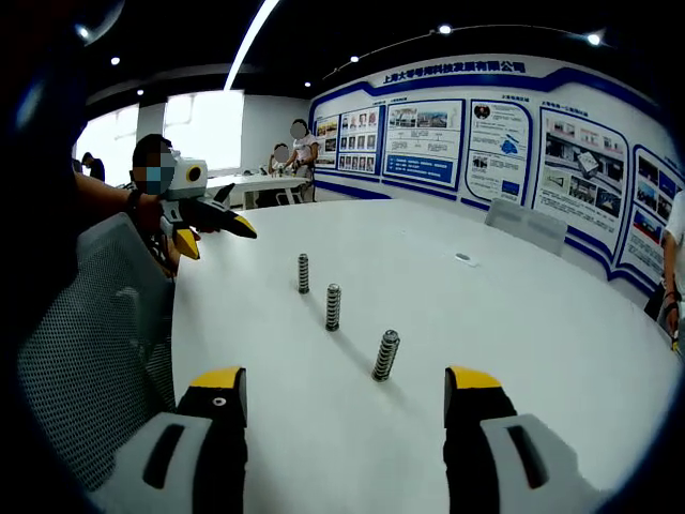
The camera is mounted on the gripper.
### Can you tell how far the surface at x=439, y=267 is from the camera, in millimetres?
444

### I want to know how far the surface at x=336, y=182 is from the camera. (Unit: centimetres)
384.2

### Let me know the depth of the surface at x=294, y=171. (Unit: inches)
104.2

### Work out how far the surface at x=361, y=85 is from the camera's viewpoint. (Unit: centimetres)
277.9

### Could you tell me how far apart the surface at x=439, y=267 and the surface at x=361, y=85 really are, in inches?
146.0

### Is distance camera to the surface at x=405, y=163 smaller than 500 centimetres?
yes

